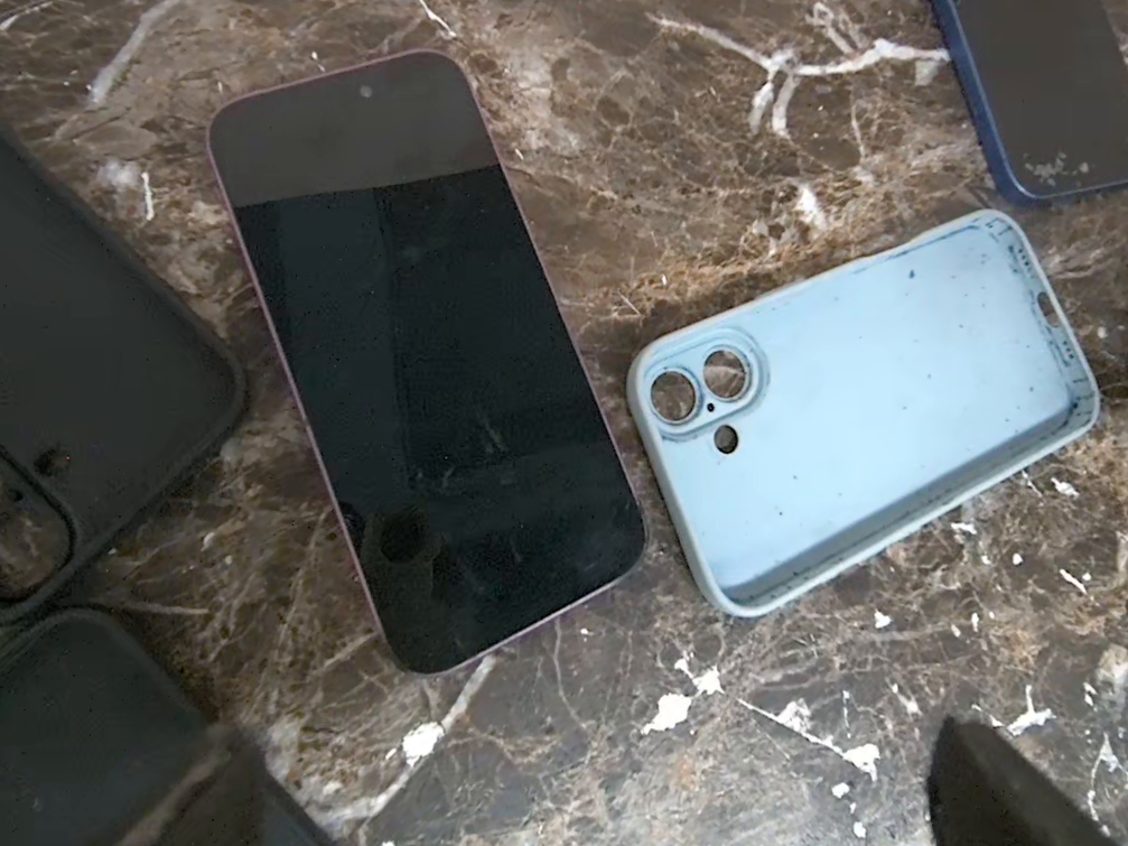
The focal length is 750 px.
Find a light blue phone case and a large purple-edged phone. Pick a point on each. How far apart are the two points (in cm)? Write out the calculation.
Light blue phone case: at (917, 383), depth ≈ 23.7 cm
Large purple-edged phone: at (463, 444), depth ≈ 19.2 cm
Gap in the image plane ≈ 13.6 cm
Depth gap = 23.7 − 19.2 = 4.5 cm
Distance = √(gap in the image plane² + depth gap²) = √(13.6² + 4.5²) = 14.3 cm
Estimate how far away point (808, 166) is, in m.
0.25
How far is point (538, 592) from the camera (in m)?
0.19
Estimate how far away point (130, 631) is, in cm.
16.9
